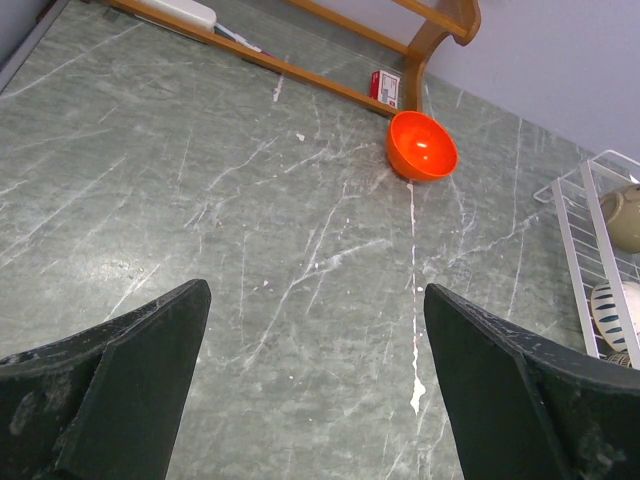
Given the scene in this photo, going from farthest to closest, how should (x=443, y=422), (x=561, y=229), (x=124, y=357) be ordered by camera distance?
(x=561, y=229) > (x=443, y=422) > (x=124, y=357)

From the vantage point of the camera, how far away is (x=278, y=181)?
492 millimetres

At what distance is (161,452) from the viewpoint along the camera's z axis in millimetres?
110

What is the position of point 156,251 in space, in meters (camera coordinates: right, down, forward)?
(-0.165, 0.009, 0.396)

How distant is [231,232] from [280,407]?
7.51 inches

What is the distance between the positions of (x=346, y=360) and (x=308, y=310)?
0.07 m

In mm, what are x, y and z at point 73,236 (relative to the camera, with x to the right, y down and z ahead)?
(-235, -6, 371)

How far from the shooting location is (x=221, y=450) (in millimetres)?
345

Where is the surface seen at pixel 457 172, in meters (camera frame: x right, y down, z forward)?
(0.227, -0.115, 0.641)

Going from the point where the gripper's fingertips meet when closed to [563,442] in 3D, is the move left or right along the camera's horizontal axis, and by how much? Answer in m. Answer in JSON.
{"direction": "right", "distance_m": 0.037}

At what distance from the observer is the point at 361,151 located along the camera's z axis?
0.57m

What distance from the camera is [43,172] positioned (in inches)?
15.17

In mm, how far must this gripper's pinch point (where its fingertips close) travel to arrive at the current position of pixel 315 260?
316

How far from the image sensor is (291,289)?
437 millimetres

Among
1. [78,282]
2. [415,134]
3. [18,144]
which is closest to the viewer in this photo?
[78,282]

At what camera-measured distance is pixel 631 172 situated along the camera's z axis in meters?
0.89

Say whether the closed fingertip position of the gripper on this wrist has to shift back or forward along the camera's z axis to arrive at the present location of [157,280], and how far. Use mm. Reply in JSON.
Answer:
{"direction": "forward", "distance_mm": 236}

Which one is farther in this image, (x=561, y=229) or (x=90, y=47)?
(x=561, y=229)

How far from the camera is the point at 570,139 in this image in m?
0.84

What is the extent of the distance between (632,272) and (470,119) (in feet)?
1.36

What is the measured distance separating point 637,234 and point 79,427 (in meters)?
0.71

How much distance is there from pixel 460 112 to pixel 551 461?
744mm

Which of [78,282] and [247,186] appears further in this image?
[247,186]

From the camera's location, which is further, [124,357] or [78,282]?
[78,282]

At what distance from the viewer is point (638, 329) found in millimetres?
503

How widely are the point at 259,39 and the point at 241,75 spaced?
88mm

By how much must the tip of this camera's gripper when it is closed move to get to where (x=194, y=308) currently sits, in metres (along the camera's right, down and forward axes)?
(-0.045, 0.004, -0.013)
